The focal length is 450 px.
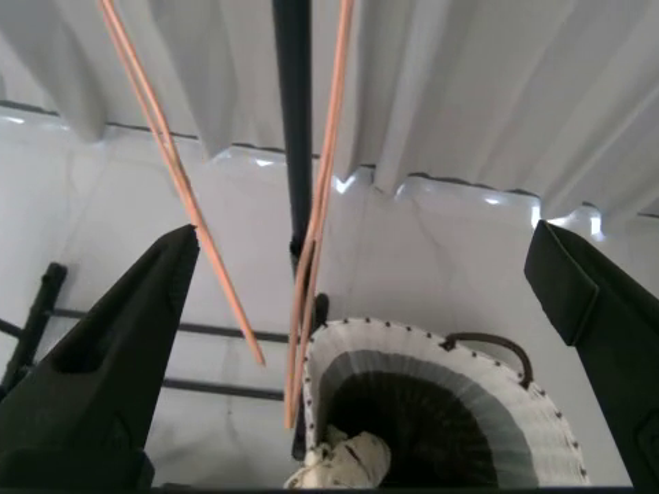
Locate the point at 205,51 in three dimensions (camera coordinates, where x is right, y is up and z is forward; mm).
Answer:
(-301, 474, 1074)

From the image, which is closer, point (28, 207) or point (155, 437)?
point (155, 437)

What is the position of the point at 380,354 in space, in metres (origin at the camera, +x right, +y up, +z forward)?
(0.100, -0.209, 0.861)

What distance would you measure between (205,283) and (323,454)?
688 mm

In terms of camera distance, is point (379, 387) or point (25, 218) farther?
point (25, 218)

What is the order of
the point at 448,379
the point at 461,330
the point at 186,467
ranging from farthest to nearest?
the point at 461,330 → the point at 186,467 → the point at 448,379

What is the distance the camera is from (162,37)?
1.035 metres

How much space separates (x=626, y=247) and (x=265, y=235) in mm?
1081

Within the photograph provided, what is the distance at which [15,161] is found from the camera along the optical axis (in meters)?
1.355

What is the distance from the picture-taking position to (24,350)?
1090 mm

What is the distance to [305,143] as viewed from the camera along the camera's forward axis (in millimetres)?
333

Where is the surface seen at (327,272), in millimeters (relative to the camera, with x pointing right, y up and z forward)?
(-6, -71, 1245)

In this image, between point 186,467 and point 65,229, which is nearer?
point 186,467

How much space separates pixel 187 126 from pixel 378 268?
0.720 meters

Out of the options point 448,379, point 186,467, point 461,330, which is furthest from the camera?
point 461,330

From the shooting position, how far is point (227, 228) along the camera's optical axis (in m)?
1.292

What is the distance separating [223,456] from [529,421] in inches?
27.17

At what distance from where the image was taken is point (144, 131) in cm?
140.9

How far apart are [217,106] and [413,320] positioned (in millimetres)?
803

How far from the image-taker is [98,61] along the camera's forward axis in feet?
3.909

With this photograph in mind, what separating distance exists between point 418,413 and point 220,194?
824 millimetres

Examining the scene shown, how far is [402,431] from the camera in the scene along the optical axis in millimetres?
1018

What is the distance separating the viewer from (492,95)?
103.7 cm
